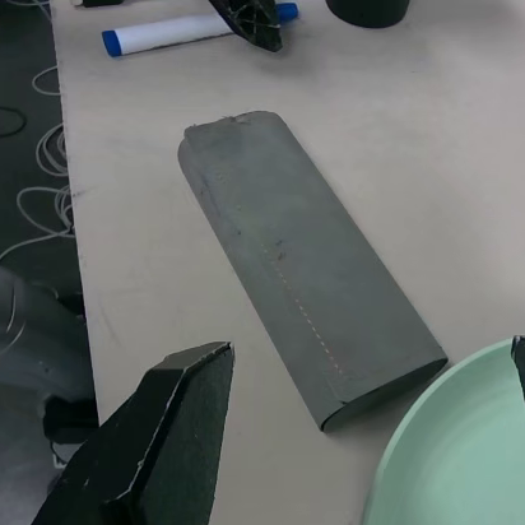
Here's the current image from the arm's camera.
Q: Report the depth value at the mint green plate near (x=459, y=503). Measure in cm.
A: The camera is 18.8 cm from the mint green plate near (x=459, y=503).
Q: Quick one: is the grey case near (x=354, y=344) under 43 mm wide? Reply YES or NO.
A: NO.
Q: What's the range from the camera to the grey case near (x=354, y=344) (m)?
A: I'd estimate 0.212 m.
